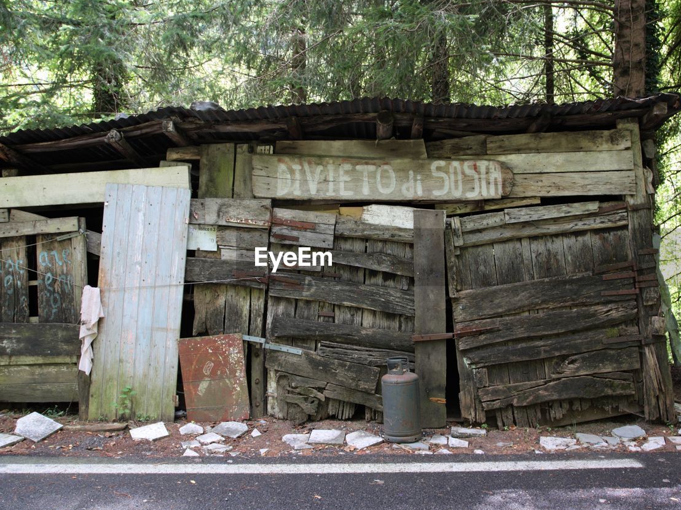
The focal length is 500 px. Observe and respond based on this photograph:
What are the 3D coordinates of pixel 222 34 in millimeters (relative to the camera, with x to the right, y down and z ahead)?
(-2405, -4531, 10314)

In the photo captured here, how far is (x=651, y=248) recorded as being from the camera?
5634mm

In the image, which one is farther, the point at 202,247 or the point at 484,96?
the point at 484,96

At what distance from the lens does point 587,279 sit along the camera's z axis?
565cm

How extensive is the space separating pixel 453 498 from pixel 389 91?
6867mm

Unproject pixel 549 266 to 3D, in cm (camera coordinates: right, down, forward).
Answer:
(244, 13, 575)

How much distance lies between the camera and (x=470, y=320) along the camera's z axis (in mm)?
5712

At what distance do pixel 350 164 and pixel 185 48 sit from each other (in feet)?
21.5

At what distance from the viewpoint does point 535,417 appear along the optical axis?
570cm

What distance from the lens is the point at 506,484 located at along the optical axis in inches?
160

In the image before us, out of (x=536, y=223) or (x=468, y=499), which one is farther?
(x=536, y=223)

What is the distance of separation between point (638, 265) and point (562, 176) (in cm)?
133

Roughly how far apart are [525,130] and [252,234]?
3504 mm

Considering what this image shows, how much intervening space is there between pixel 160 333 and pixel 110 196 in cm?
178

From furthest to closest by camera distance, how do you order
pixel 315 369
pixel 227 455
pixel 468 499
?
pixel 315 369 → pixel 227 455 → pixel 468 499

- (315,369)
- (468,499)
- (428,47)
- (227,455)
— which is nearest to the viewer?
(468,499)

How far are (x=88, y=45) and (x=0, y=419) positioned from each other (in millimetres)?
7117

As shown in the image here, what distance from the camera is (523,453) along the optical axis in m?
4.87

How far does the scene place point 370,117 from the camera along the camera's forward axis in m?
5.59

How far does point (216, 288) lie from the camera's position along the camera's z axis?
6.07 metres

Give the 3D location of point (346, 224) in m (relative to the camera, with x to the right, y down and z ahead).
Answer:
(0.07, -0.36, 5.92)

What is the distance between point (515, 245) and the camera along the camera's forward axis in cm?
580

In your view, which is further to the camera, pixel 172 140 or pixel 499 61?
pixel 499 61
